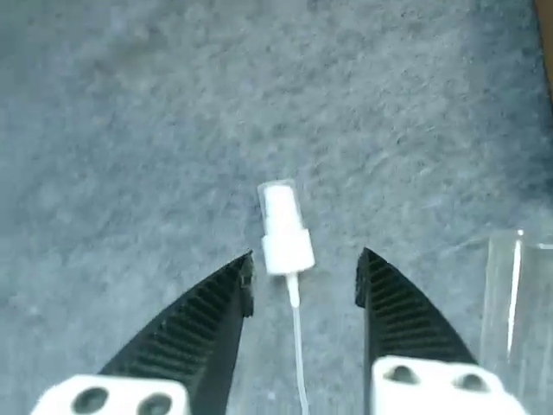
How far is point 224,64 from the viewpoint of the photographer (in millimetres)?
186

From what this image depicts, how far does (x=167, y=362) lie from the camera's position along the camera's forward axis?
85mm

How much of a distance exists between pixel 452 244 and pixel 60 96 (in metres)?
0.206

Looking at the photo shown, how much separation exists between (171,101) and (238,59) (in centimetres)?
3.8

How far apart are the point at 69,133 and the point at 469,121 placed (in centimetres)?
19.4

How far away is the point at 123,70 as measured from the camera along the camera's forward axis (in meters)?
0.194

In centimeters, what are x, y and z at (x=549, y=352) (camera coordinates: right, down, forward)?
(12.7, 6.7, 18.0)

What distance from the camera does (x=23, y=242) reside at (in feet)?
0.695

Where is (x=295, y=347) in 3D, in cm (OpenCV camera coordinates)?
(1.0, 7.1, 19.7)

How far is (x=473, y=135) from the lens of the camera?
0.174 metres

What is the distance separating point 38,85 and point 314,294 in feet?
0.577

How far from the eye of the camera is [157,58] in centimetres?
19.1

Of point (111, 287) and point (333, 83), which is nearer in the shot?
point (333, 83)

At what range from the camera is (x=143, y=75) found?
0.631 ft

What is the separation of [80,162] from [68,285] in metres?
0.067

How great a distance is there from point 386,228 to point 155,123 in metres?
0.123

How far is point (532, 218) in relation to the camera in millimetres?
175

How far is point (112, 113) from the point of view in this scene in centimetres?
19.7

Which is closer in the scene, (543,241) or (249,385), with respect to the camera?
(543,241)

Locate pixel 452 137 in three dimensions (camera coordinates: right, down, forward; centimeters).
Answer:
(7.9, -3.1, 17.6)

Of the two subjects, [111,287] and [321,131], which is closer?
[321,131]
